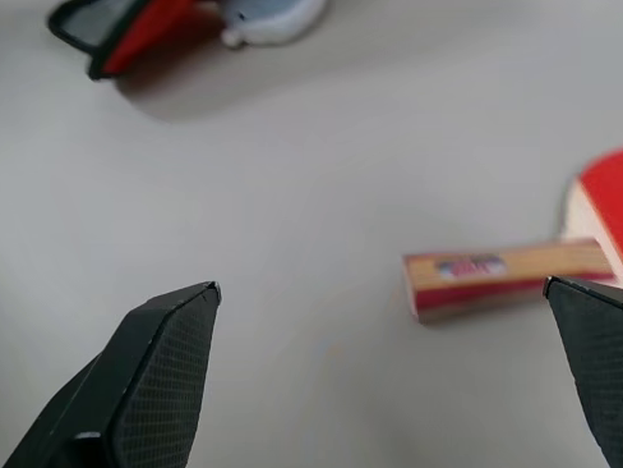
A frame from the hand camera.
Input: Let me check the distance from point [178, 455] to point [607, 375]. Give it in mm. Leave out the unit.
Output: 70
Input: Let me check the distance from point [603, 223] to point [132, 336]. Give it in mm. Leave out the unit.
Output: 237
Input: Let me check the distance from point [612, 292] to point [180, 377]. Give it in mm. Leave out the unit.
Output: 74
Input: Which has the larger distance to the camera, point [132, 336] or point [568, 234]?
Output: point [568, 234]
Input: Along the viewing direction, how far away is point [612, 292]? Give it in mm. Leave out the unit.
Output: 83
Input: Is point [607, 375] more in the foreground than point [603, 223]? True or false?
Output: True.
